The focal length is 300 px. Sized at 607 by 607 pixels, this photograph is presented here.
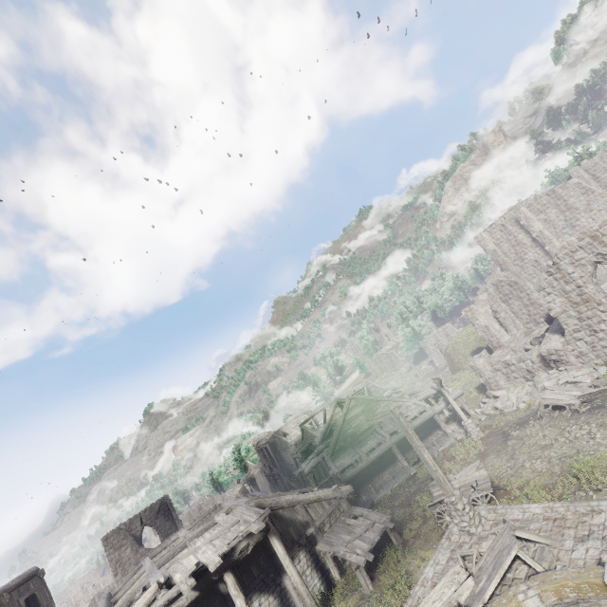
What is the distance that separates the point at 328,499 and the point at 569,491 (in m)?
11.4

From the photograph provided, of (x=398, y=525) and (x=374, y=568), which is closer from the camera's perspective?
(x=374, y=568)

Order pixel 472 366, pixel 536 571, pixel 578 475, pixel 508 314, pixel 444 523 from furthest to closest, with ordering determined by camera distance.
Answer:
pixel 508 314 → pixel 472 366 → pixel 444 523 → pixel 578 475 → pixel 536 571

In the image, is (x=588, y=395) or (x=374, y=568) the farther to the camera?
(x=588, y=395)

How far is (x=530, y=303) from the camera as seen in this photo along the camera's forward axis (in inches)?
1159

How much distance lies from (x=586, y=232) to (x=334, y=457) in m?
22.6

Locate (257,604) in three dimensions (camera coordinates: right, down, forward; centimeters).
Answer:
(-210, 1374, 1384)

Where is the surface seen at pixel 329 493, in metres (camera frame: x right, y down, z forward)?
(1.53, 11.13, 17.77)

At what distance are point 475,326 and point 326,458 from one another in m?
18.0

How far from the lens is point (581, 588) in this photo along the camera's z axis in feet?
21.2

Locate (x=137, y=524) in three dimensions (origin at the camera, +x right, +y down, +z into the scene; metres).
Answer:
(-17.52, 23.44, 32.12)

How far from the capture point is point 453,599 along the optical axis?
8445 millimetres

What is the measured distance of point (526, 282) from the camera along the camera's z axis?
3734cm

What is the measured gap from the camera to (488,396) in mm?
24406

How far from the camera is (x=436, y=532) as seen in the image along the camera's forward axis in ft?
47.3

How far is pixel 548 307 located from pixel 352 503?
2491 cm

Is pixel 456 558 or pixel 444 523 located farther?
pixel 444 523

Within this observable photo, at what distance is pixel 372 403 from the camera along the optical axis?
25703 millimetres

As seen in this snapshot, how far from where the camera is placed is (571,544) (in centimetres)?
816

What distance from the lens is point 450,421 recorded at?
83.5 feet

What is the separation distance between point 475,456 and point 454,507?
9.22 m

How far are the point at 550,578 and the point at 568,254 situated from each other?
18492 millimetres

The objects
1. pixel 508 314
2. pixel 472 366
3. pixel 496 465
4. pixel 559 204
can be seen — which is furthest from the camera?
pixel 559 204
